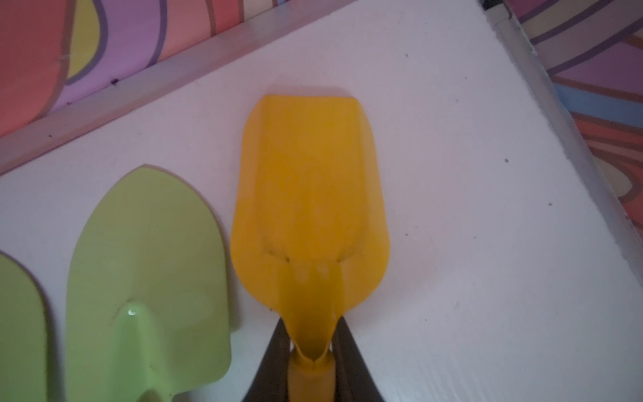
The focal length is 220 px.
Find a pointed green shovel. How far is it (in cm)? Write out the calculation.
Pixel: (148, 327)
Opposite edges: (67, 284), (226, 284)
Apparent size = 226 - 67 = 159 px
Real size ≈ 7.4 cm
Depth = focal length × real size / apparent size = 220 × 7.4 / 159 = 10.2 cm
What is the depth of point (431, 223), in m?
0.112
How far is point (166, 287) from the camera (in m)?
0.099
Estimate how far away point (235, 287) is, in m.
0.109
